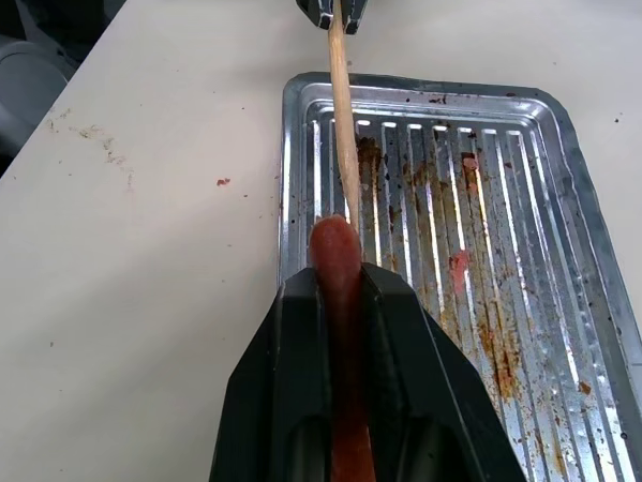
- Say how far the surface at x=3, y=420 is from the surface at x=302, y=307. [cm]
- 13.6 centimetres.
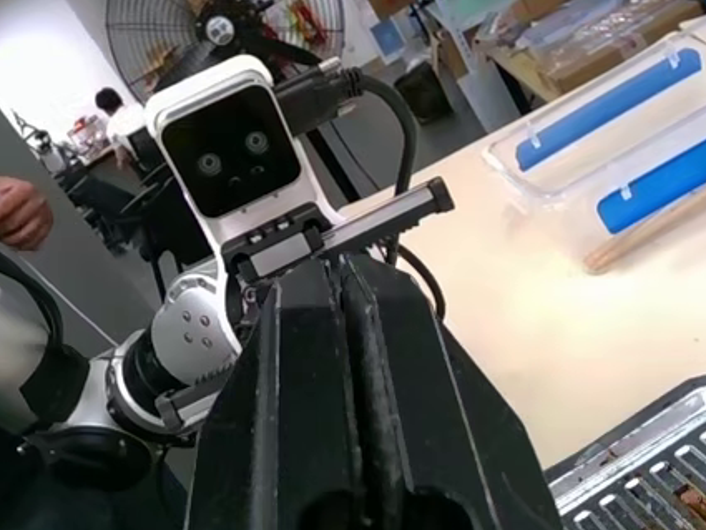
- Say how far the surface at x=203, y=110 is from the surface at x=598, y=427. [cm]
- 22.9 centimetres.
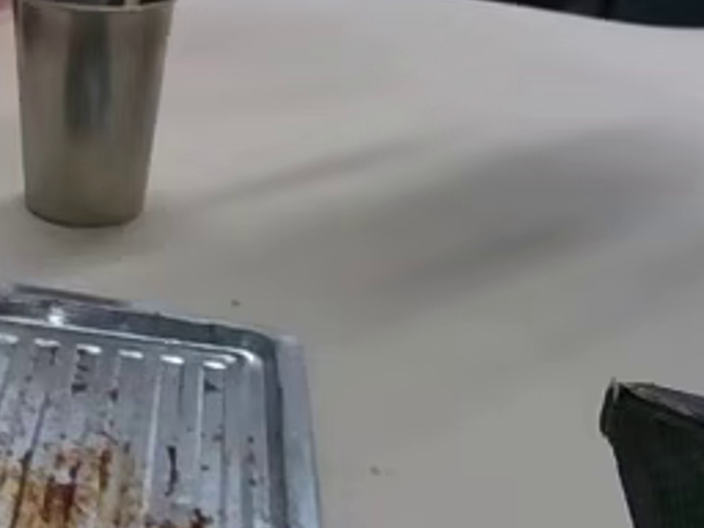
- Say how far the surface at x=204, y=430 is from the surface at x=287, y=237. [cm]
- 14.2 centimetres.
